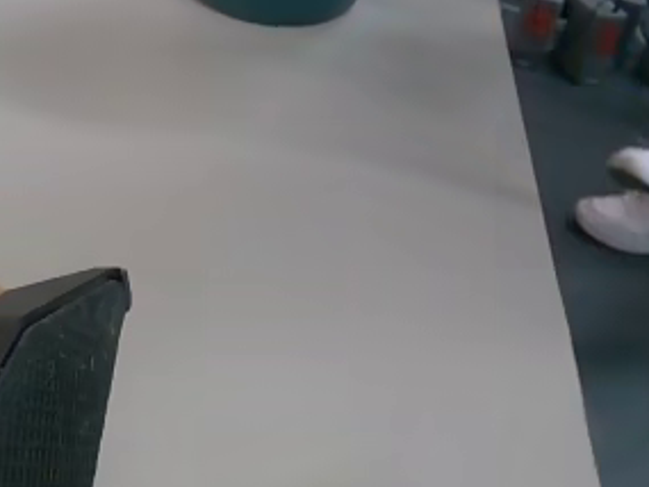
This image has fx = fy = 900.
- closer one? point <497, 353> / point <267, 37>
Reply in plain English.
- That's point <497, 353>.
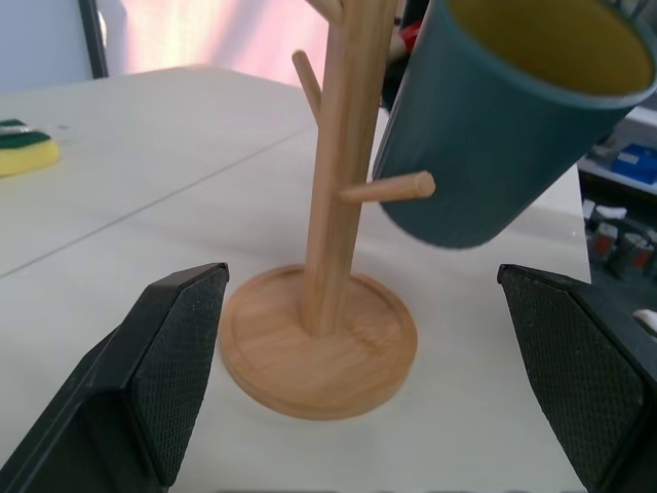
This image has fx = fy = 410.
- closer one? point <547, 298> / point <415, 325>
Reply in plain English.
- That's point <547, 298>.
